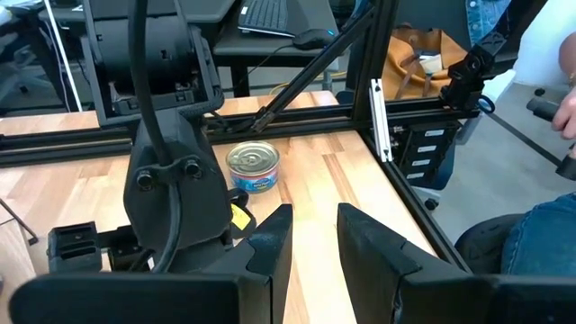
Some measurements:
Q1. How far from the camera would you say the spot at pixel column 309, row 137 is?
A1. Maybe 58.8 centimeters.

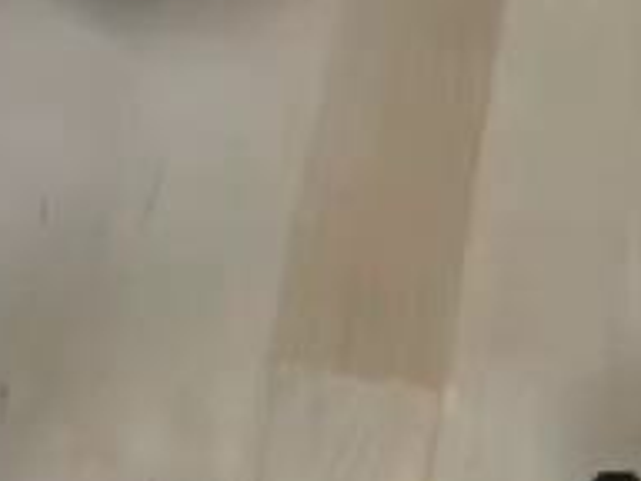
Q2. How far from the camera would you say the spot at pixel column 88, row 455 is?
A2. Maybe 26.4 centimeters.

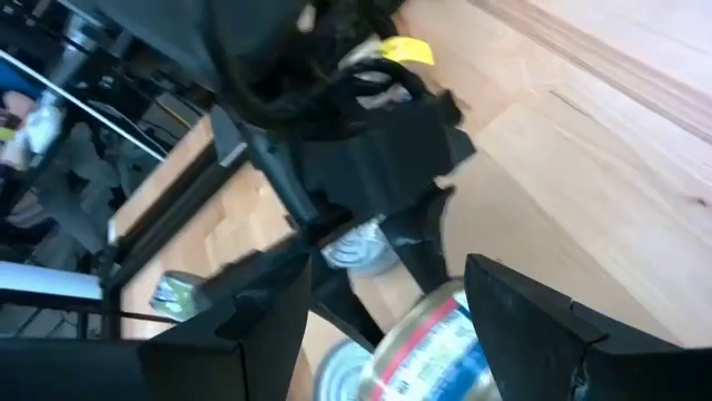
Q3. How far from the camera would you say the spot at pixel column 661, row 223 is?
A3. Maybe 21.4 centimeters.

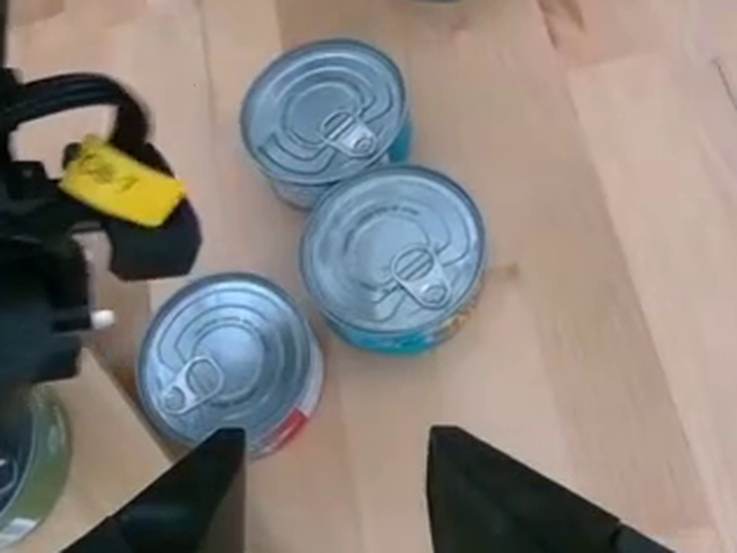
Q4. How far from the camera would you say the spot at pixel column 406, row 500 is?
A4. Maybe 33.1 centimeters.

